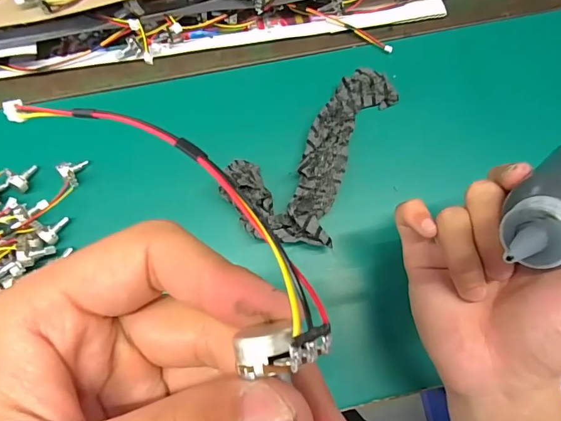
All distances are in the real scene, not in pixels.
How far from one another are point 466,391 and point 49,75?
16.15 inches

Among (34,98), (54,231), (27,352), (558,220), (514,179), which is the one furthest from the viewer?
(34,98)

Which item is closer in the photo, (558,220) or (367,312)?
(558,220)

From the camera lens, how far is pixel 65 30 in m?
0.34

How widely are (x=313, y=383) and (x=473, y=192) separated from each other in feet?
0.55

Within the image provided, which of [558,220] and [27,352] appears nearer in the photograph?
[27,352]

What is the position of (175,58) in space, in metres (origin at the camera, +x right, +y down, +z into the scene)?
(-0.097, -0.140, 0.363)

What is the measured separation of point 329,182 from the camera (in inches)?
12.91

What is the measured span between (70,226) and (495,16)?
1.456 feet

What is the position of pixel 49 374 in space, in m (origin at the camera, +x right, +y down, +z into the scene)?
(-0.055, 0.039, 0.095)

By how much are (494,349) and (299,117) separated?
0.928 ft

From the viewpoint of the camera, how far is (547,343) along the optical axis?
19.1 cm

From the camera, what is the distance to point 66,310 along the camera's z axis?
10.0cm

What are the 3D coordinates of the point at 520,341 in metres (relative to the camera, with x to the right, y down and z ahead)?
(0.120, 0.065, 0.199)

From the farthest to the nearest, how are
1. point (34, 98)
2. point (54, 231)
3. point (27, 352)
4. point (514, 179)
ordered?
point (34, 98)
point (54, 231)
point (514, 179)
point (27, 352)

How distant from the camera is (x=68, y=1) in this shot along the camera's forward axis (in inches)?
12.17

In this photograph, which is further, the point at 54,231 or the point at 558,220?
the point at 54,231

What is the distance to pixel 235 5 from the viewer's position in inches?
14.01

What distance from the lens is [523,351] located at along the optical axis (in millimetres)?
199

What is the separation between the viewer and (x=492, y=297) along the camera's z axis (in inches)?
8.80

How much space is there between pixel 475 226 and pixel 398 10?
0.26 metres

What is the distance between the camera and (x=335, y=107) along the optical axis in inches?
13.48

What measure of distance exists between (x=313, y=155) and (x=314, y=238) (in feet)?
0.24
